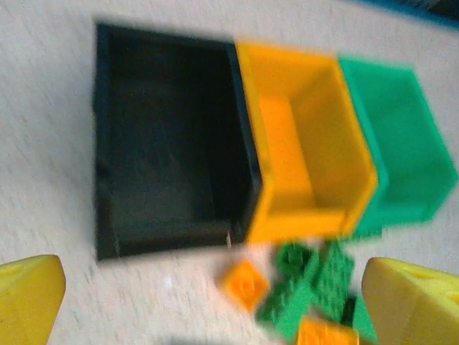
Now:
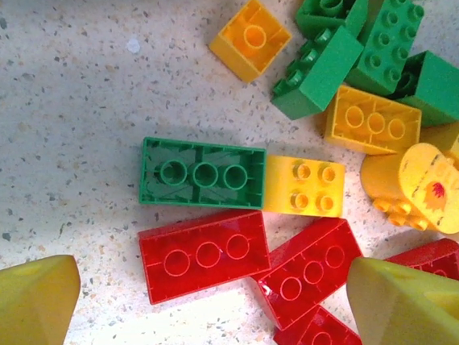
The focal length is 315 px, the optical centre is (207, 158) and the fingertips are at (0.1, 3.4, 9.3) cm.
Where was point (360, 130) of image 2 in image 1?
out of view
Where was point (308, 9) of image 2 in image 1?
[281, 258]
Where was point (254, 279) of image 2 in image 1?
out of view
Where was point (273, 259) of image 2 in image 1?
out of view
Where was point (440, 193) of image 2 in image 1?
out of view
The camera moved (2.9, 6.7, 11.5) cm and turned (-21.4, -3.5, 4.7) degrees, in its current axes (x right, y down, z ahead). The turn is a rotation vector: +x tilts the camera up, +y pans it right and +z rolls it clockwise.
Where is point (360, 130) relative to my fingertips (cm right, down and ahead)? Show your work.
In image 1: out of view, so can't triangulate
Depth ≈ 18.9 cm
Right of the camera = (x − centre x) × depth / focal length = (360 − 207) × 18.9 / 315 = 9.2 cm
Down from the camera = (y − centre y) × depth / focal length = (130 − 158) × 18.9 / 315 = -1.7 cm
Offset = (right, down, depth) − fingertips = (9.2, -1.7, 18.9) − (0.1, 3.4, 9.3) = (9.1, -5.1, 9.6) cm
Is that point where the fingertips would close? no
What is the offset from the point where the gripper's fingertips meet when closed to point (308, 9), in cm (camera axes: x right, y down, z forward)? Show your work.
In image 1: (281, 258)
Lens distortion: small
With the camera's turn undone = (281, 258) rotated by (21.4, 3.5, -4.7) degrees = (301, 131)
Parallax in y = 131 − 9 = 122 px
Pixels from centre = 131 − 158 = -27 px
Depth = (focal length × move down − pixels from centre × move ahead) / parallax = (315 × 6.7 − (-27) × 11.5) / 122 = (2110.5 − (-310.5)) / 122 = 2421 / 122 = 19.8 cm
Right of the camera = (x − centre x) × depth / focal length = (308 − 207) × 19.8 / 315 = 6.3 cm
Down from the camera = (y − centre y) × depth / focal length = (9 − 158) × 19.8 / 315 = -9.4 cm
Offset = (right, down, depth) − fingertips = (6.3, -9.4, 19.8) − (0.1, 3.4, 9.3) = (6.2, -12.8, 10.5) cm
Is that point where the fingertips would close? no
